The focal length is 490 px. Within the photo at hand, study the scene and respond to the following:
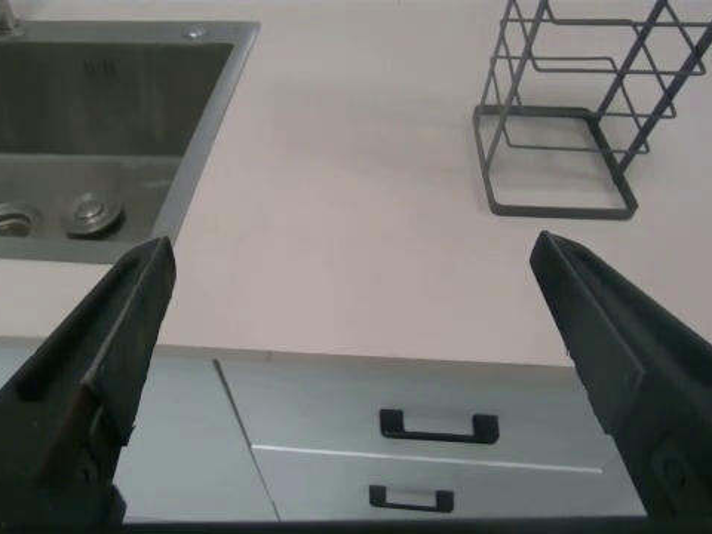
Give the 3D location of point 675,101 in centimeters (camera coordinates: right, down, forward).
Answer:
(35.5, -18.4, 56.4)

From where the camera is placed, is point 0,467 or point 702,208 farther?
point 702,208

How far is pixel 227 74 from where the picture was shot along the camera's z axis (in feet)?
1.841

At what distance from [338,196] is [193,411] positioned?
236 mm

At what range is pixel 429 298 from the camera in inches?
14.02

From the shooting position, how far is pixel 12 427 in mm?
68

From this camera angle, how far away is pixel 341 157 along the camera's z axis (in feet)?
1.517

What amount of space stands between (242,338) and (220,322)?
2.2 centimetres

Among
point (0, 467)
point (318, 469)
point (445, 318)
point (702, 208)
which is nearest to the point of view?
point (0, 467)

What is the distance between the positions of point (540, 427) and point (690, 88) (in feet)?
1.425

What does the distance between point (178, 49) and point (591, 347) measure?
2.153ft

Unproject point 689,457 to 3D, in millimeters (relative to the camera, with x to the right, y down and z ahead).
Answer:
(52, 30, 79)

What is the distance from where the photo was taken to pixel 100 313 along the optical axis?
0.303 ft

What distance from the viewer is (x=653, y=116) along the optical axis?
0.405 meters

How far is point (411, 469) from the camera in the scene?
0.556 metres

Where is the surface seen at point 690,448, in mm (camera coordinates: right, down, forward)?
(52, 29, 79)

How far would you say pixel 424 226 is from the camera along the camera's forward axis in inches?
15.97

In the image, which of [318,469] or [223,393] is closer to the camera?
[223,393]

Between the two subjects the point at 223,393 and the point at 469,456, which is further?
the point at 469,456

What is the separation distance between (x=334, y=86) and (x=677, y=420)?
20.85 inches

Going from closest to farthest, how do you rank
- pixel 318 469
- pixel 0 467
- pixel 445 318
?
pixel 0 467
pixel 445 318
pixel 318 469

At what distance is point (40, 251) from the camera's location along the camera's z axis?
367 millimetres

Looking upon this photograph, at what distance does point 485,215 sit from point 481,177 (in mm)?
52
